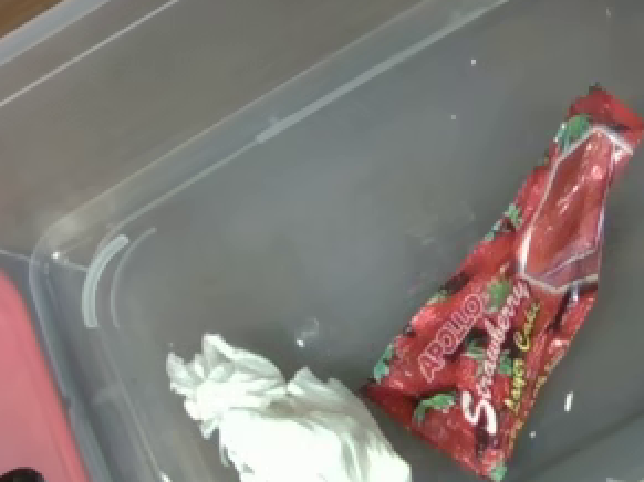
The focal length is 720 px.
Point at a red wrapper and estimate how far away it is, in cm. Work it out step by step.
Location: (463, 368)
Edges: (429, 441), (609, 95)
Size in the image = sqrt((609 - 429)^2 + (441 - 95)^2) = 390 px
Physical size ≈ 13.3 cm
Depth = focal length * physical size / size in the image = 720 * 13.3 / 390 = 24.6 cm
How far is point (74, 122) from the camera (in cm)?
23.4
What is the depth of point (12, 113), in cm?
21.6
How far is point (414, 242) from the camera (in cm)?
26.9
